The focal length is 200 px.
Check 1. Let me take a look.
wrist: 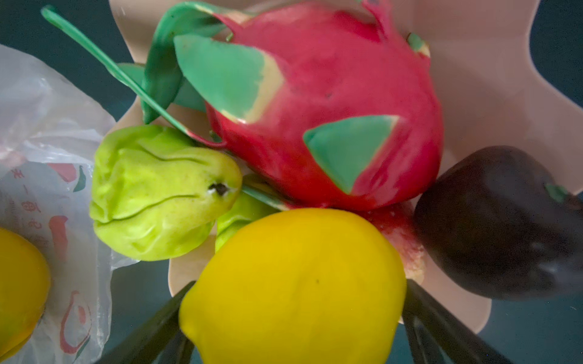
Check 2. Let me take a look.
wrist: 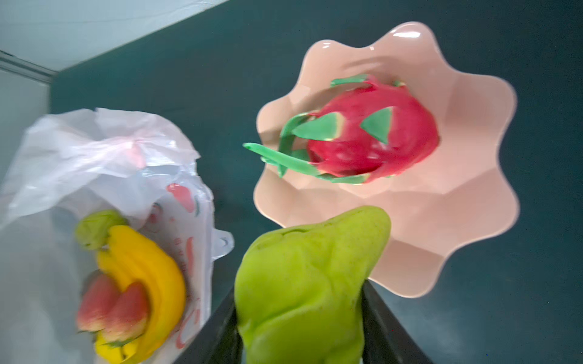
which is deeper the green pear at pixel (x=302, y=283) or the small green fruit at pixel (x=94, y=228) the small green fruit
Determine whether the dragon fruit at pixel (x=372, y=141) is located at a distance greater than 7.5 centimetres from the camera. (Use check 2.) yes
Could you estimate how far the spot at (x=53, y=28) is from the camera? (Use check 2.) 44.9 centimetres
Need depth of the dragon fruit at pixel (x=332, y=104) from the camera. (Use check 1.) 7.0 centimetres
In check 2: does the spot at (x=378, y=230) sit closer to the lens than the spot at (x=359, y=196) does yes
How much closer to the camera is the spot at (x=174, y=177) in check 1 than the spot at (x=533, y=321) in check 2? 12.0 centimetres
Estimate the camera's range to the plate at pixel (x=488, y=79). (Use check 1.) 10.9 centimetres
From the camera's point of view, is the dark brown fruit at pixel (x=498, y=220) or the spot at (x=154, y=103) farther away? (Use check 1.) the spot at (x=154, y=103)
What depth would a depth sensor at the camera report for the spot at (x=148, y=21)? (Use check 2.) 43.0 centimetres
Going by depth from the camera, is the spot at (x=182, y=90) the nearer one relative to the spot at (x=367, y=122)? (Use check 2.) no
